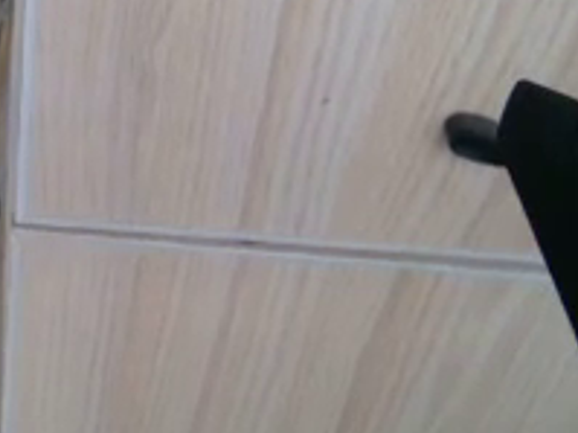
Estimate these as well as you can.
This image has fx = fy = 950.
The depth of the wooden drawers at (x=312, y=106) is 37.0 cm.
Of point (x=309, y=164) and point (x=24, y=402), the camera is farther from point (x=24, y=402).
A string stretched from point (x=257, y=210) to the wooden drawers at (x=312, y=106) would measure 5.8 cm.
